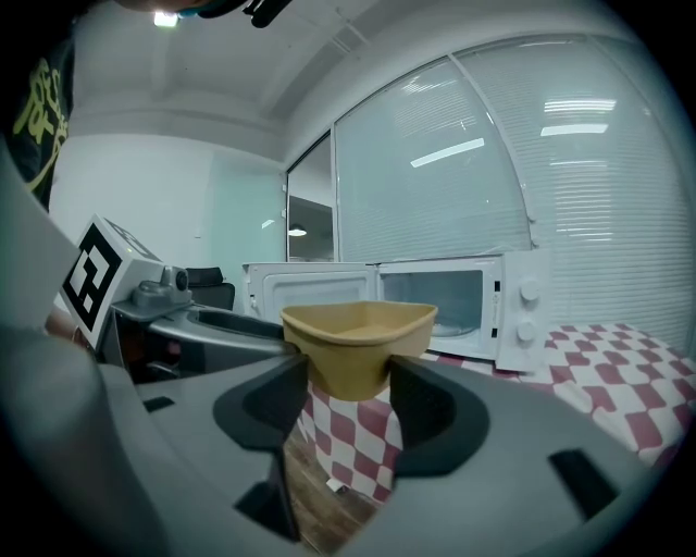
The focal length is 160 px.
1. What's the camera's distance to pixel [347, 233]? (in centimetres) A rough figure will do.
Approx. 104 cm
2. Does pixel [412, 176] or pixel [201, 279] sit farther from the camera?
Pixel [201, 279]
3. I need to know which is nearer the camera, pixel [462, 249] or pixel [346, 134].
Pixel [462, 249]
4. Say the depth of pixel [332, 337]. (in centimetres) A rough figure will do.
Approx. 9 cm
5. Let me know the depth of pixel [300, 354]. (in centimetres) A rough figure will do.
Approx. 10 cm
